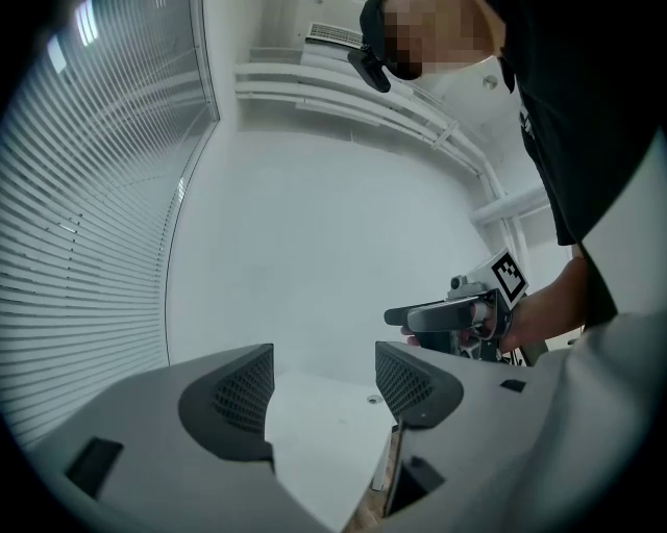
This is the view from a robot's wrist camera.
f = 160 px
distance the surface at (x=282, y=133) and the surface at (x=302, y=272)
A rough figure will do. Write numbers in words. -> One hundred twenty-four centimetres.
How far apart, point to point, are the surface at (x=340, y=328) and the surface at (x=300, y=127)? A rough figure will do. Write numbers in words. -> One hundred seventy-four centimetres.
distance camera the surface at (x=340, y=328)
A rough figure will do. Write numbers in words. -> Ninety-four centimetres.
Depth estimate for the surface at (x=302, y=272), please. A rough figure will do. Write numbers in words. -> Ninety-five centimetres.
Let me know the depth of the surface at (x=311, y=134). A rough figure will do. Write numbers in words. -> One hundred eighteen centimetres.
